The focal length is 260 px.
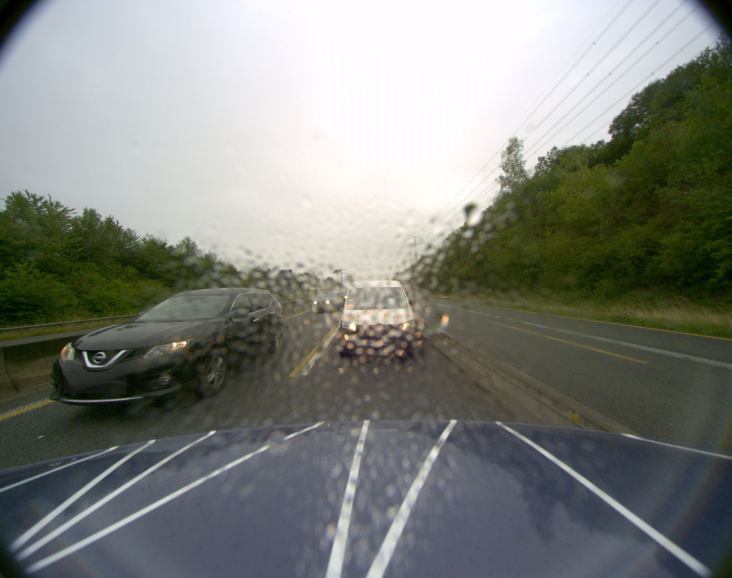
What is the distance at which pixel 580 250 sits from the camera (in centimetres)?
1582

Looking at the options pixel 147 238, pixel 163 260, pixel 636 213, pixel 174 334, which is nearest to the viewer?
pixel 174 334

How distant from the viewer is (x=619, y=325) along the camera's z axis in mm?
9544

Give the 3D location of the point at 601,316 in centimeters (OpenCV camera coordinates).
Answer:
(990, 105, 1087)

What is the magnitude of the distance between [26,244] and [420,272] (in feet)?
217

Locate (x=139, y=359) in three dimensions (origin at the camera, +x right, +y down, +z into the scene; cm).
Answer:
(-284, 85, 321)

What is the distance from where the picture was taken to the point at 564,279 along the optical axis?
55.8 ft

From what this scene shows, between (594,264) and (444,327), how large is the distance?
11434mm

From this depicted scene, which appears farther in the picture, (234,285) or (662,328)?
(234,285)

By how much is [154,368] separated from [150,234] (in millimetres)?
54644

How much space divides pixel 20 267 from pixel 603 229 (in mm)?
46980

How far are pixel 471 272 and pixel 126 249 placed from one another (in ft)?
156

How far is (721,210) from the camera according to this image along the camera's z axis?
8.99 meters

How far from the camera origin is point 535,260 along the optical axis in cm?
2037

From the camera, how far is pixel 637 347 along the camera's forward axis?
6309 millimetres

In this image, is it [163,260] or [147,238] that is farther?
[147,238]

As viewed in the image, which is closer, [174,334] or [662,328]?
[174,334]

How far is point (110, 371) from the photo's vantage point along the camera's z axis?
10.3ft

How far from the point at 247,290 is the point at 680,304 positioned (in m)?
69.8

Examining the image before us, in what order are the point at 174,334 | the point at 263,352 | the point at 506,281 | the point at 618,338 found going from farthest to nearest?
the point at 506,281 → the point at 618,338 → the point at 263,352 → the point at 174,334

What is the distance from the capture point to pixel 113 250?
107ft

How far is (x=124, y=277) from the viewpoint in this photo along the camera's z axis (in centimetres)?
3408

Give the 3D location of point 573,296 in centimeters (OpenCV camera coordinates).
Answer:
(1264, 27, 1580)
